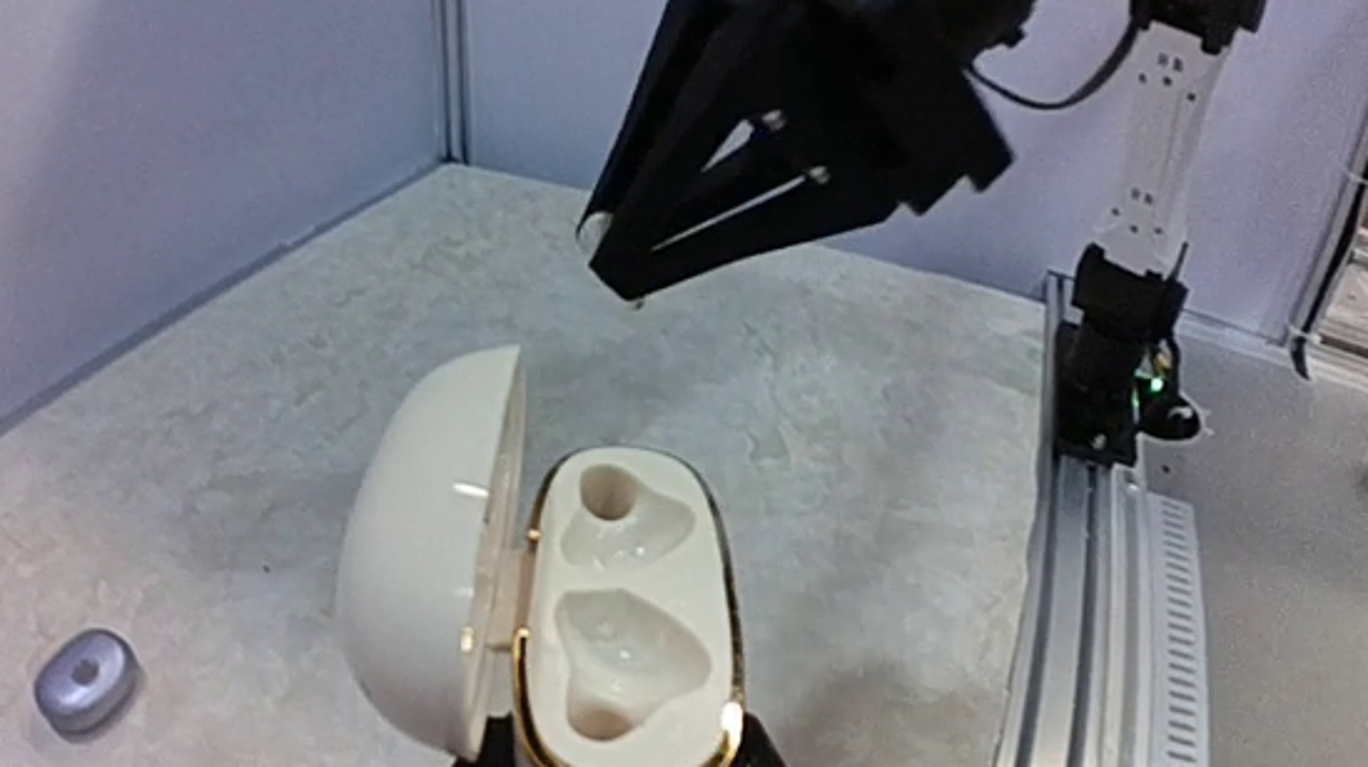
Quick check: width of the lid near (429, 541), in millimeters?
That'd be about 17 millimeters.
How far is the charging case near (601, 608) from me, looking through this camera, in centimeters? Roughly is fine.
9 centimeters, roughly.
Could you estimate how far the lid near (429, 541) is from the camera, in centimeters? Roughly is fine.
That's 8 centimeters.
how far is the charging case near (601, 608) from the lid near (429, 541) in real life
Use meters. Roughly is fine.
Around 0.02 meters, point to point.
